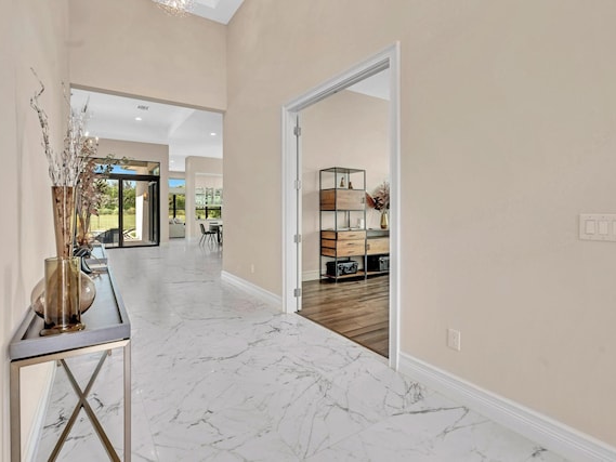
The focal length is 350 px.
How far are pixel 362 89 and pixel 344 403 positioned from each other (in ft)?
17.3

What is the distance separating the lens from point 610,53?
1.54m

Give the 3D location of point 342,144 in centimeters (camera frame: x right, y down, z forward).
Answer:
(60, -153, 620)

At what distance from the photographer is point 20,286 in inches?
58.6

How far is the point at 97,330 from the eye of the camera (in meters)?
1.33

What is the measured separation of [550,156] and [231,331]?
2.79m

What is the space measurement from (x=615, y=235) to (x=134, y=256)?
29.3ft

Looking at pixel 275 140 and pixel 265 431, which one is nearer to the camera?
pixel 265 431

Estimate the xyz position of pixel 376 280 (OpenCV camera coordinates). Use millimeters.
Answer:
(1118, 822, 5806)

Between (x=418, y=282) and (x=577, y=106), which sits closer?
(x=577, y=106)

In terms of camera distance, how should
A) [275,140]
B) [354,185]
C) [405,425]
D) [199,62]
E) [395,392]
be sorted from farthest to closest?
[354,185] > [199,62] > [275,140] > [395,392] > [405,425]

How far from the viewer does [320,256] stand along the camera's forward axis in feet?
19.6

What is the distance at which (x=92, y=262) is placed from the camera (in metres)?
2.86

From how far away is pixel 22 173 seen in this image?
153 centimetres

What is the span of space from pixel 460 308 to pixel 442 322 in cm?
17

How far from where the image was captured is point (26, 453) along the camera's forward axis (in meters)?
1.48

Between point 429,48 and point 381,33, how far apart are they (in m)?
0.51

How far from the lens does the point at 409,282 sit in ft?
8.03

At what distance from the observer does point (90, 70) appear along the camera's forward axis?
4.21 metres

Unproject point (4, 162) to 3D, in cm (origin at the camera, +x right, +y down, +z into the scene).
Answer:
(-111, -25, 124)

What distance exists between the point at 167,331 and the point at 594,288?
317cm

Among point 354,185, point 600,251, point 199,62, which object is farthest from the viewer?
point 354,185

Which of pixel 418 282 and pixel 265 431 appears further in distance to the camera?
pixel 418 282
